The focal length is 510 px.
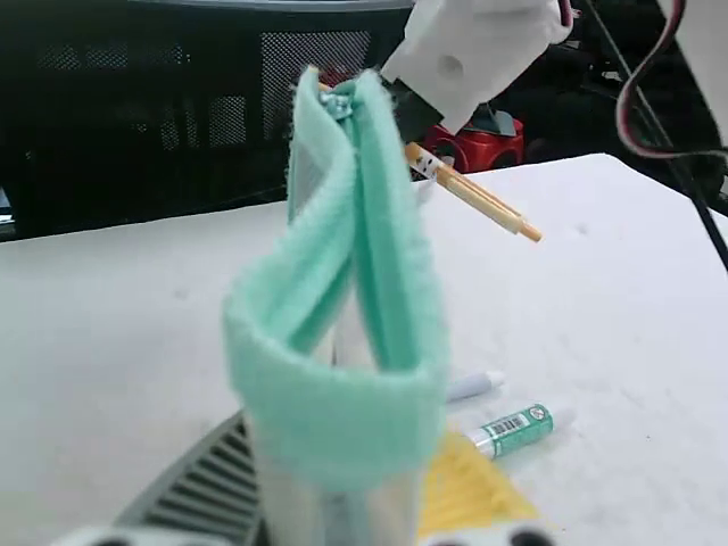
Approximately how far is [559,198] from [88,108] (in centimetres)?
52.2

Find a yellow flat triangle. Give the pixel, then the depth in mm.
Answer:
(462, 494), 138 mm

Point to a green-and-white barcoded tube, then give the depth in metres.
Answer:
(514,428), 0.312 metres

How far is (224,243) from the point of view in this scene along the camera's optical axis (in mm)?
479

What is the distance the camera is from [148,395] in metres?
0.332

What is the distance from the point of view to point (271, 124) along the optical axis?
620 millimetres

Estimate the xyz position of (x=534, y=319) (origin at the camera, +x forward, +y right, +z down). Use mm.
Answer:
(422, 139, 39)

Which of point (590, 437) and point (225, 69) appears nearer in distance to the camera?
point (590, 437)

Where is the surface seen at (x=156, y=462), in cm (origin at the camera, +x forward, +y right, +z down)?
(29.5, -11.9, 10.9)

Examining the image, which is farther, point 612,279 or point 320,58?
point 320,58

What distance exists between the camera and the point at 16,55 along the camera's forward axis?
0.447m

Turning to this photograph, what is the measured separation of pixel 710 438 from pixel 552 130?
64.38 inches

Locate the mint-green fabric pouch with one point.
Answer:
(342, 341)

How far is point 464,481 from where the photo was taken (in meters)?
0.142

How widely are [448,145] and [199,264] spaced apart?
147.1cm

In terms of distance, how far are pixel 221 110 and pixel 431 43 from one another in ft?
1.408

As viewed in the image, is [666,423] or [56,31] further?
[56,31]

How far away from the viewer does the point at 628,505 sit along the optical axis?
0.292 meters

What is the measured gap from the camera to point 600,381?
370 mm

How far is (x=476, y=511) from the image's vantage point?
13.2cm
